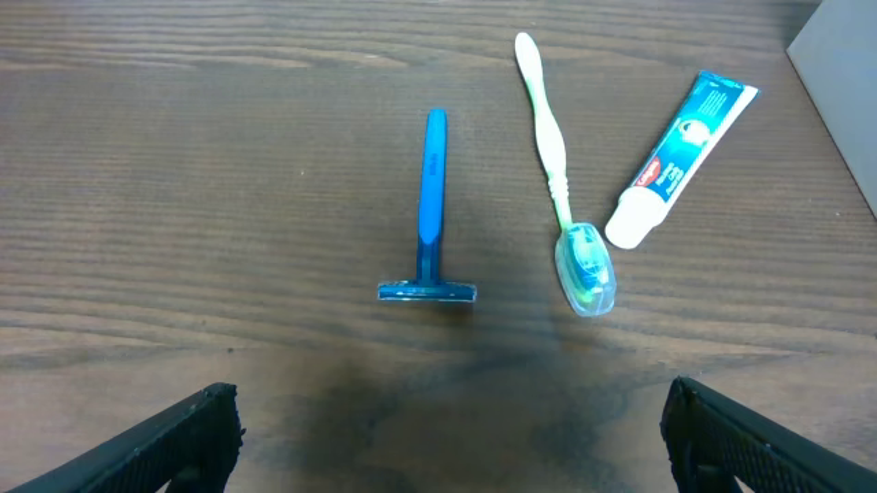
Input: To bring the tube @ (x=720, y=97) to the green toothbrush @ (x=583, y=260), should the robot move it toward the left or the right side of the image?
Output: left
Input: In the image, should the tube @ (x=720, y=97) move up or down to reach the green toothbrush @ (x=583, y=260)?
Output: down
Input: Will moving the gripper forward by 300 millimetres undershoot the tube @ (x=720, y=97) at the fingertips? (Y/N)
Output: N.
